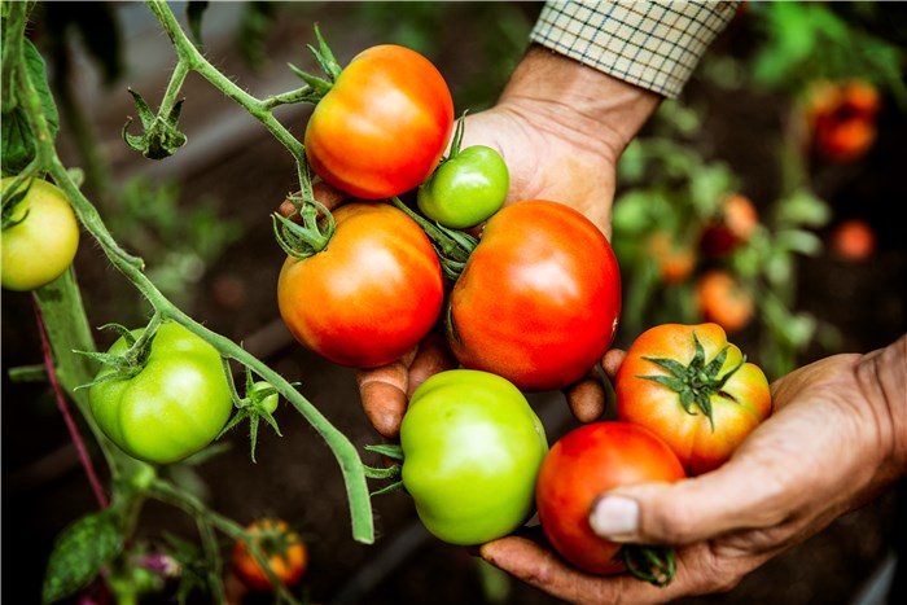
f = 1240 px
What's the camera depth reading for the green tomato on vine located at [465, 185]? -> 0.569 m.
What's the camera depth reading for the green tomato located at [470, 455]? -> 0.513 m.
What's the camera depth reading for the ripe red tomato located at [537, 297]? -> 0.549 m.
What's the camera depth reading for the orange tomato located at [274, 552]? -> 0.674 m.
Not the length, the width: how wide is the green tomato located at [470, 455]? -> 0.073 m.
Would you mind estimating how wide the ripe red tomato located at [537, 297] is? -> 0.073 m.
